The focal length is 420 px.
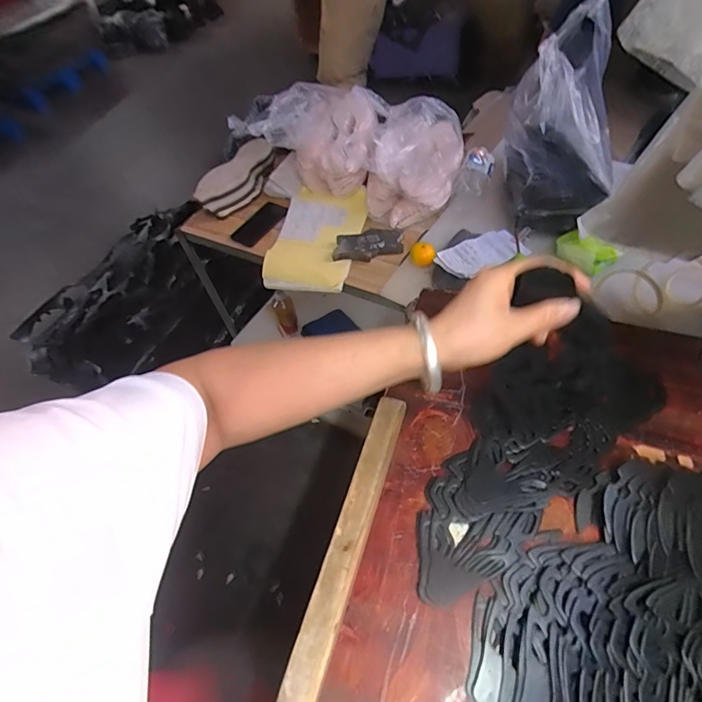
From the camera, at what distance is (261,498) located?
132.3 cm

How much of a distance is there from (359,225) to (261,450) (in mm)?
774

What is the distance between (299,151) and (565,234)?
66.7 cm

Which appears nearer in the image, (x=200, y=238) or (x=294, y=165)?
(x=200, y=238)

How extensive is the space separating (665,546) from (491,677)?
20.2 cm

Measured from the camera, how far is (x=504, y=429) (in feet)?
1.605

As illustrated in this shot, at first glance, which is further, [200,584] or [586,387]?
[200,584]

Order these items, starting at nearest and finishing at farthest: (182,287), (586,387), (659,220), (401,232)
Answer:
(586,387) < (659,220) < (401,232) < (182,287)

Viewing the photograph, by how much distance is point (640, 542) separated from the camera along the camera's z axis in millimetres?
405

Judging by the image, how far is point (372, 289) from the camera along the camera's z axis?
919mm

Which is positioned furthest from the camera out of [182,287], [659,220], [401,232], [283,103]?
[182,287]

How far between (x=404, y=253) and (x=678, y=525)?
721mm

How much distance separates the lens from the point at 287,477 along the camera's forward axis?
1343 millimetres

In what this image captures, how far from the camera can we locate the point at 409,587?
1.381 ft

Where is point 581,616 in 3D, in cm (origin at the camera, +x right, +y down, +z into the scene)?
(20.7, 23.8, 37.8)

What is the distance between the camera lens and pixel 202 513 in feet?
4.229

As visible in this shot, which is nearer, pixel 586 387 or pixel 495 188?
pixel 586 387

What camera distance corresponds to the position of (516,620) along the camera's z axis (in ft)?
1.285

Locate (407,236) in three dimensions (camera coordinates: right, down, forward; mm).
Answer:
(137, -279, 1032)

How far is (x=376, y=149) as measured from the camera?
1019 millimetres

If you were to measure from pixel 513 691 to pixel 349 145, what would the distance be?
1.043 metres

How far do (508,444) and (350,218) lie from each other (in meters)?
0.740

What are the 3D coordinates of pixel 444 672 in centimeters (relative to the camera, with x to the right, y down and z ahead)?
(8.4, 29.0, 38.1)
